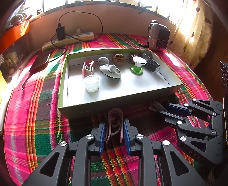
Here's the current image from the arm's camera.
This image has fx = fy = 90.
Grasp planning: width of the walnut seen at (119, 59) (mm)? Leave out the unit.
31
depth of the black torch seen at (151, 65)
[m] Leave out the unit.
0.202
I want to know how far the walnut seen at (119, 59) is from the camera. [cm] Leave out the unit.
19.4
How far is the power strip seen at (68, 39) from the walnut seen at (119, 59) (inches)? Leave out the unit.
11.0
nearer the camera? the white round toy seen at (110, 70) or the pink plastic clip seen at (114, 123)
pink plastic clip
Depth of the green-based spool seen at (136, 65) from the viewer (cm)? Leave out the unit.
19.0
